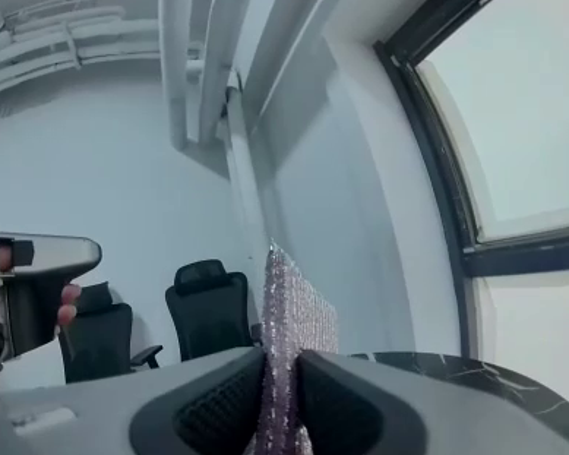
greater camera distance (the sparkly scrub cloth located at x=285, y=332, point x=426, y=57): point x=426, y=57
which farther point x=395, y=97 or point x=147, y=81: point x=147, y=81
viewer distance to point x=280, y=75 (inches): 40.5
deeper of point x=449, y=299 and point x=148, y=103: point x=148, y=103
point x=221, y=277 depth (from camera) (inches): 50.9
